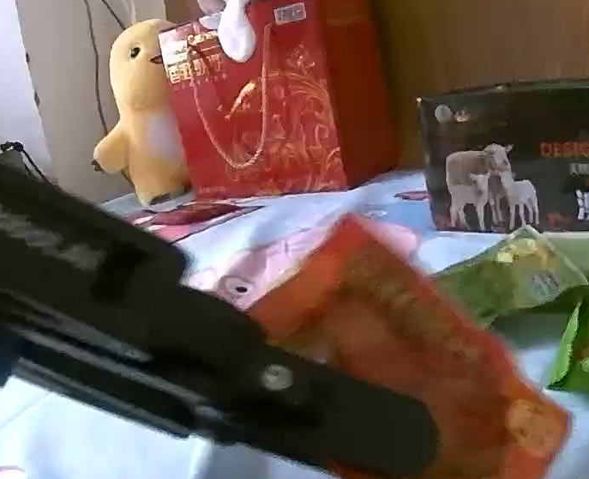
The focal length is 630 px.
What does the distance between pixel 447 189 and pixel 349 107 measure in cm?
23.1

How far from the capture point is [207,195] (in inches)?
26.38

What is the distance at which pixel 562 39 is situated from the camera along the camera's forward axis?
498mm

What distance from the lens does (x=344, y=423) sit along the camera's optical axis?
0.388ft

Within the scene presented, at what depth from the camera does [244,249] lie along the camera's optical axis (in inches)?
16.44

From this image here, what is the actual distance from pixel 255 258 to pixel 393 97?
11.89 inches

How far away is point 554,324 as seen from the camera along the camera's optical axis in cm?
21.9

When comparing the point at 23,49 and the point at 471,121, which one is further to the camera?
the point at 23,49

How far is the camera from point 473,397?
0.461 ft

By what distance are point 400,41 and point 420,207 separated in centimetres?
23.4

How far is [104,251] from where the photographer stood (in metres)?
0.102

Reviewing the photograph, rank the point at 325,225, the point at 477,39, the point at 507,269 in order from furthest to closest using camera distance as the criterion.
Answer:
the point at 477,39 > the point at 325,225 > the point at 507,269

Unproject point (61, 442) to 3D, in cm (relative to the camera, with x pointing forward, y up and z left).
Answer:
(24.4, -7.9, 9.9)

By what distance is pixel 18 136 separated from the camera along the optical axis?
0.885 m

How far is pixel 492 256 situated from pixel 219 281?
0.161 m

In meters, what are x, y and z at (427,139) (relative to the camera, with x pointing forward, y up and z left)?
(0.364, 0.059, -0.075)

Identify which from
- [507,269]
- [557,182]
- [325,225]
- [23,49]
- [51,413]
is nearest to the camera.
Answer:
[507,269]

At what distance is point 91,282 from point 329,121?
478mm

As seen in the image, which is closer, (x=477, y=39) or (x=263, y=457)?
(x=263, y=457)

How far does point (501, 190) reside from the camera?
1.109 feet

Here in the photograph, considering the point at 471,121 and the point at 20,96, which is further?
the point at 20,96

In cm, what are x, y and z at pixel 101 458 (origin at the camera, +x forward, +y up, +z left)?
(22.3, -7.9, 7.5)
